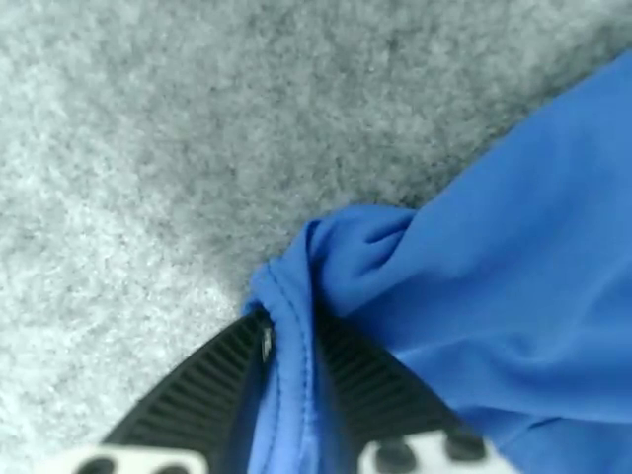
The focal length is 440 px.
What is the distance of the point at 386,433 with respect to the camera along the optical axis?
83mm

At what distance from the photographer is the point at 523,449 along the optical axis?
133 mm

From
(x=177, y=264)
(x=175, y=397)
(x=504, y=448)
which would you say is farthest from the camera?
(x=504, y=448)

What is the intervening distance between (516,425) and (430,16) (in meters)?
0.113

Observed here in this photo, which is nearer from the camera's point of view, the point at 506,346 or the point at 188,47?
the point at 188,47

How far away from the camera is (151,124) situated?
0.322ft

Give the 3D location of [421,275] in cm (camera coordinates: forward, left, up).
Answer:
(11.2, -2.7, -0.9)

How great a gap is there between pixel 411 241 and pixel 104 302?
0.079 metres

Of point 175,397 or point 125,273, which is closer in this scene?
point 175,397

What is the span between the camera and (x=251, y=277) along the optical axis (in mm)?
114

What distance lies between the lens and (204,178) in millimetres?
103

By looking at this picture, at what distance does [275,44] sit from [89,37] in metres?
0.038

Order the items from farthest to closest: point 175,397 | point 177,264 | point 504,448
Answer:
point 504,448
point 177,264
point 175,397

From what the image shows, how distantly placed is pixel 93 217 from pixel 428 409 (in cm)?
8.6

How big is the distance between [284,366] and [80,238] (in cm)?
5.9

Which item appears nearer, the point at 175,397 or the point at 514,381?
the point at 175,397

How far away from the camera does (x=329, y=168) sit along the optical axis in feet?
0.340

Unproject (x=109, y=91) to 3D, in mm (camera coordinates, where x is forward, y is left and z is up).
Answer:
(95, 44, 31)

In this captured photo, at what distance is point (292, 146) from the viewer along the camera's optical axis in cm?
10.1

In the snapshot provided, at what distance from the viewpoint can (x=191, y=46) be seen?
9.2cm

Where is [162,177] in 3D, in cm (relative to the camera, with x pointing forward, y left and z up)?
(10.3, 3.5, 1.4)

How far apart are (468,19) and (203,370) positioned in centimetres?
9.4

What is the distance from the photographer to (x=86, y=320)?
117 mm
